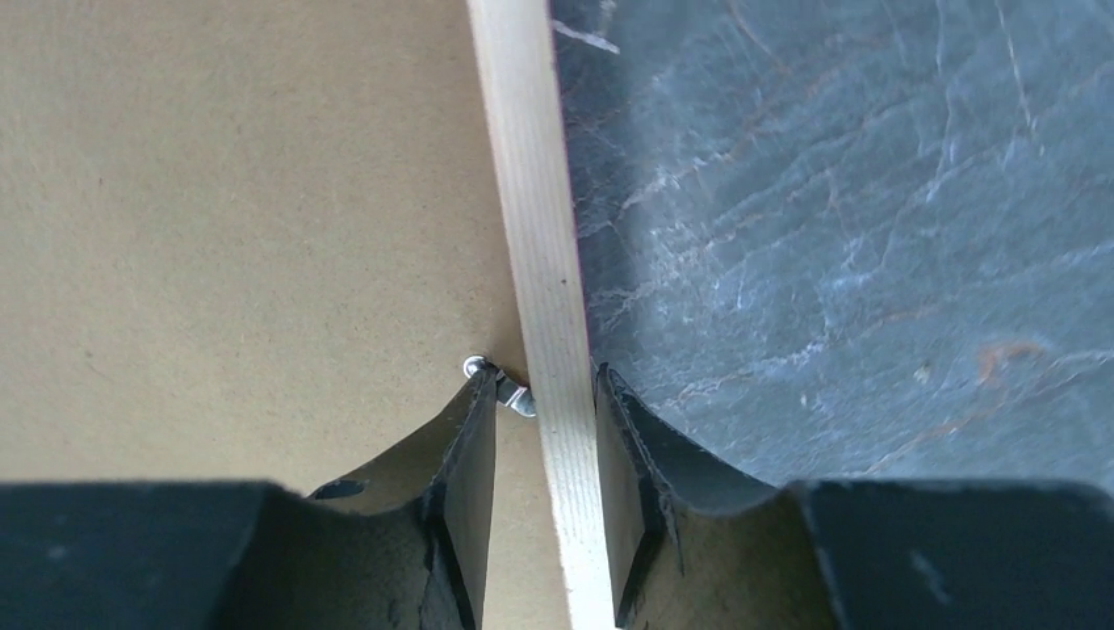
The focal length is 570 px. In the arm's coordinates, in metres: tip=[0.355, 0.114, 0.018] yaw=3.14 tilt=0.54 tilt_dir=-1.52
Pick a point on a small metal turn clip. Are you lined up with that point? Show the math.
Small metal turn clip: pixel (516, 399)
Spot straight below the gripper: (549, 370)
Gap right in the picture ≈ -0.009 m
Gap up in the picture ≈ -0.010 m
Picture right, in the arm's axes = (cos(yaw), sin(yaw)) = (cos(3.14), sin(3.14)) = (-1.000, 0.002)
Picture up, in the arm's axes = (-sin(yaw), cos(yaw)) = (-0.002, -1.000)
Move = gap right * picture right + gap up * picture up = -0.009 * (-1.000, 0.002) + (-0.010) * (-0.002, -1.000) = (0.009, 0.010) m
New position = tip + move = (0.355, 0.114) + (0.009, 0.010) = (0.364, 0.124) m
Length of the move = sqrt(0.009^2 + 0.010^2) = 0.013 m
Lined up (within 0.02 m)? 0.013 < 0.02, so yes
